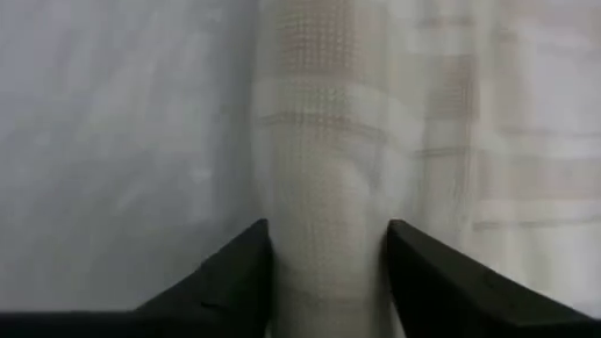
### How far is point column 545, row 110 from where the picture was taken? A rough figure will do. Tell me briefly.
Close to 0.16 meters.

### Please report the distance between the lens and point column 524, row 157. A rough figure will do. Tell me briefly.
Around 0.16 meters.

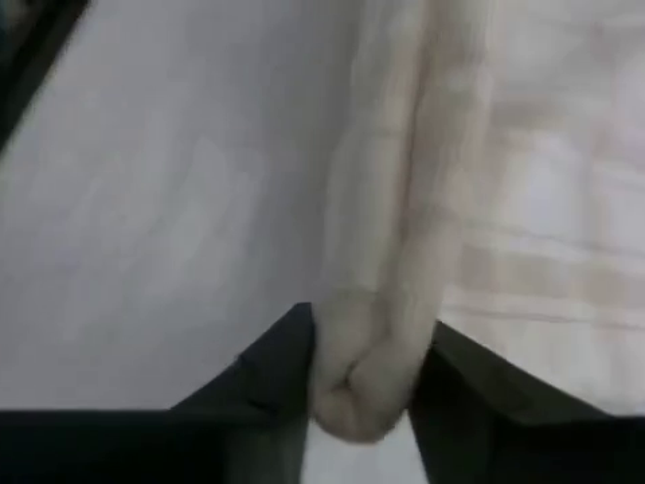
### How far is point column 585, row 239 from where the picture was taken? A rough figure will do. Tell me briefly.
Close to 0.22 meters.

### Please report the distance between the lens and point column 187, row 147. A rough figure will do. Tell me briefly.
Around 0.17 meters.

